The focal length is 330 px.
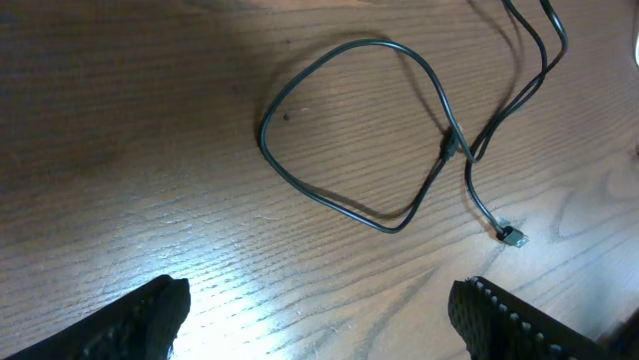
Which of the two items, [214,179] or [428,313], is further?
[428,313]

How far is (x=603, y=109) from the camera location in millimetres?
339

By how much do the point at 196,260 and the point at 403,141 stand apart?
142 mm

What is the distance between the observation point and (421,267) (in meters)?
0.227

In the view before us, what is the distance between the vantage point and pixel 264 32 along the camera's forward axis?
16.3cm

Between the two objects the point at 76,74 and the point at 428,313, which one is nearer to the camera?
the point at 76,74

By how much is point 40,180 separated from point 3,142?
0.057 feet

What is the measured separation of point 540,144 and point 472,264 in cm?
12.9

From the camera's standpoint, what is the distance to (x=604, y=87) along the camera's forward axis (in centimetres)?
33.6

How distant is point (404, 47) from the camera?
0.661 feet

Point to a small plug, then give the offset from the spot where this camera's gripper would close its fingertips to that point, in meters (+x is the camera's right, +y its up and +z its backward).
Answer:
(512, 237), offset (0.158, -0.013, -0.170)

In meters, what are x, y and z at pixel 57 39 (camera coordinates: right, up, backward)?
(-0.103, 0.055, -0.125)

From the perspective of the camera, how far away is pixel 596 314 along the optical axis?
0.360 m

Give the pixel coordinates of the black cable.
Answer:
[264,135]

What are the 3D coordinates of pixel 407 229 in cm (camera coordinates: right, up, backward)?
(5.8, -3.3, -21.8)

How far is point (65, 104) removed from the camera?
5.02 inches

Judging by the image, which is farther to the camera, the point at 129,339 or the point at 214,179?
the point at 214,179

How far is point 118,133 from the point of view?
0.137m
